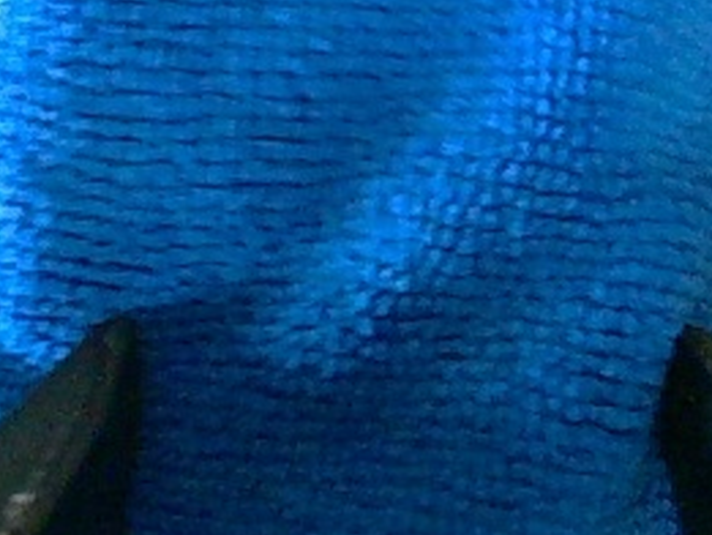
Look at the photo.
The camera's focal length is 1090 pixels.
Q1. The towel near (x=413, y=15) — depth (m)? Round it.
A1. approx. 0.10 meters

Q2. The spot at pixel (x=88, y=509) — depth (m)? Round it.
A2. approx. 0.08 meters

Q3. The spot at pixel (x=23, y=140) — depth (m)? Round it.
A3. approx. 0.09 meters

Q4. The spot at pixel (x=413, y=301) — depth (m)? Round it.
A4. approx. 0.09 meters

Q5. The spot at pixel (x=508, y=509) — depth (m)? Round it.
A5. approx. 0.10 meters

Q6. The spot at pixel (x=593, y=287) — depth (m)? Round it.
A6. approx. 0.10 meters

